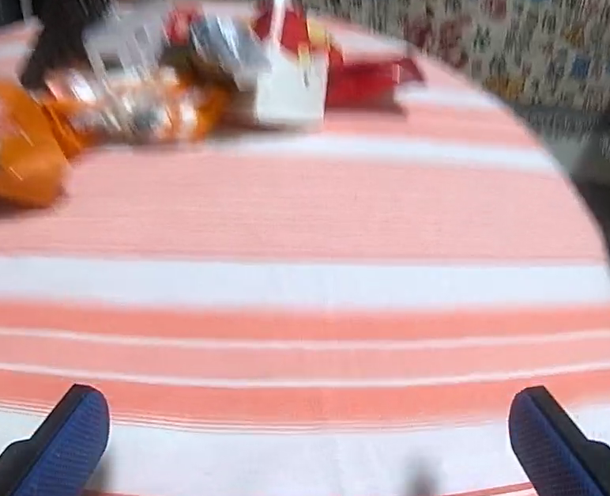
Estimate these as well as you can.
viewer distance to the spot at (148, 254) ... 22.6 centimetres.
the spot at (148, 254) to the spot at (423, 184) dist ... 16.0 centimetres.
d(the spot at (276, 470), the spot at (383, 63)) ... 27.4 centimetres.
